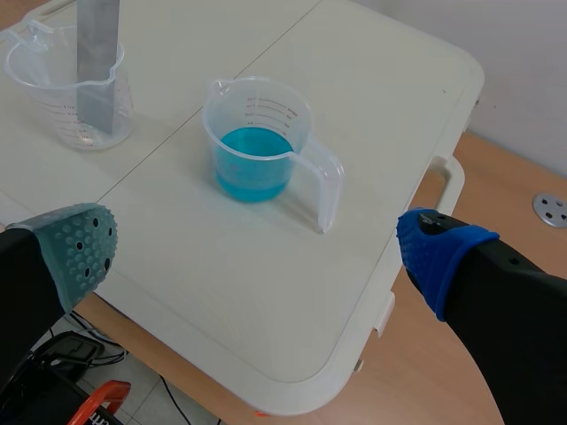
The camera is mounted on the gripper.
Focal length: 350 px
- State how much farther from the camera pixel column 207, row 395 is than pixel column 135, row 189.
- 4.6 inches
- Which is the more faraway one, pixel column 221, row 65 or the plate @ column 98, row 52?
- Pixel column 221, row 65
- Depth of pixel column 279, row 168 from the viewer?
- 11.6 inches
